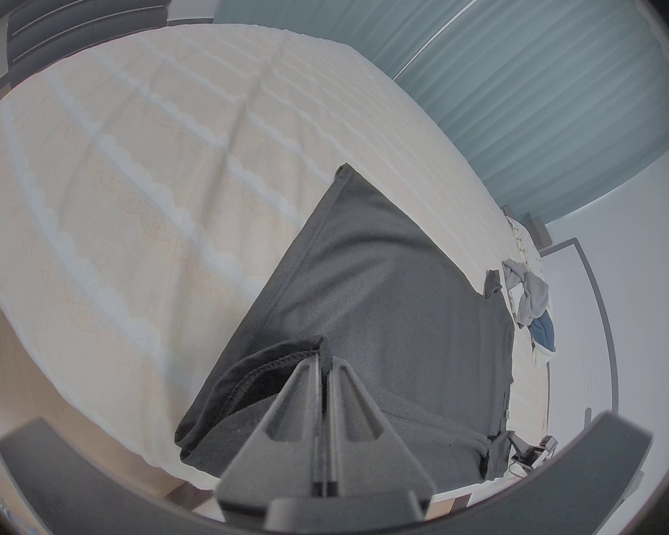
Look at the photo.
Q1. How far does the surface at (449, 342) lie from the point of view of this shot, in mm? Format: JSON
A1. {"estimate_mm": 251}

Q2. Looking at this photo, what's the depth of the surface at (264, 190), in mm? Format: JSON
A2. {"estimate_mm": 173}

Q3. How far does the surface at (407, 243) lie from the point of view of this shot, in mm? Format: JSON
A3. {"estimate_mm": 256}

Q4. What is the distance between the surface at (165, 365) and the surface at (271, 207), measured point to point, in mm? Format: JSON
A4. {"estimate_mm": 146}

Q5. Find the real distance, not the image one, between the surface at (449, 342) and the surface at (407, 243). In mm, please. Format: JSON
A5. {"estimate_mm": 147}

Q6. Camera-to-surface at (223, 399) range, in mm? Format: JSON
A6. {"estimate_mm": 93}

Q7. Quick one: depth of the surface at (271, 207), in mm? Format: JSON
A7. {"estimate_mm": 172}

